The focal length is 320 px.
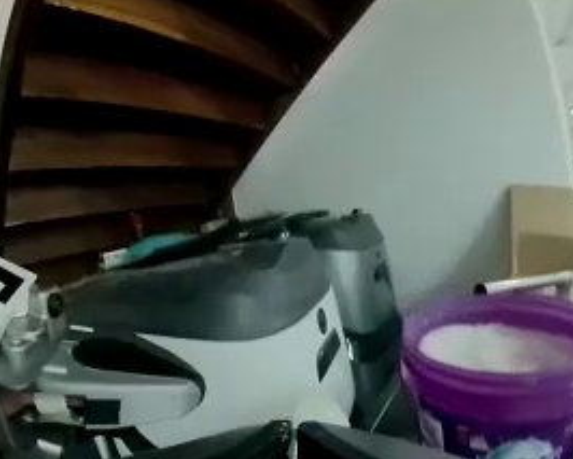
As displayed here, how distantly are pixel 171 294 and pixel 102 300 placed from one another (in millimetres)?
135

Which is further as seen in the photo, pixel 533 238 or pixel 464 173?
pixel 464 173

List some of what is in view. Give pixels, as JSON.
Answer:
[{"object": "handle", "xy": [500, 285]}]

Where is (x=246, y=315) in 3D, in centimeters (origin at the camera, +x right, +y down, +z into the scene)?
(-5.7, 12.0, 44.5)

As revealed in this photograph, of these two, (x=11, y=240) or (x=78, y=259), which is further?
(x=78, y=259)

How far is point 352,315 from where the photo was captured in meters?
1.061

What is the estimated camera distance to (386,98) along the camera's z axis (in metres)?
1.422

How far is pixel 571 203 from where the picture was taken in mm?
1047

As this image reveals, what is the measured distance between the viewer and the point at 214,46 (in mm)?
1144

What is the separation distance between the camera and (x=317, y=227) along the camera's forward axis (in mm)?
1115

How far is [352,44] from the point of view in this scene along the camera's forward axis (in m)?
1.442

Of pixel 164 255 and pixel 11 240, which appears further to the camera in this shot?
pixel 11 240

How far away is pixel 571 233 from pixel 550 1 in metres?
2.345

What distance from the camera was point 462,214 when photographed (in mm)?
1356

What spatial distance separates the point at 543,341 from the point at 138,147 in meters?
1.486

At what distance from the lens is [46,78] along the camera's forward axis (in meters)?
0.833

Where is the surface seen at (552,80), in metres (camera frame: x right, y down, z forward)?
(1.093, -0.648, 1.077)

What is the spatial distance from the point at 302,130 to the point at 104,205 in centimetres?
103.2
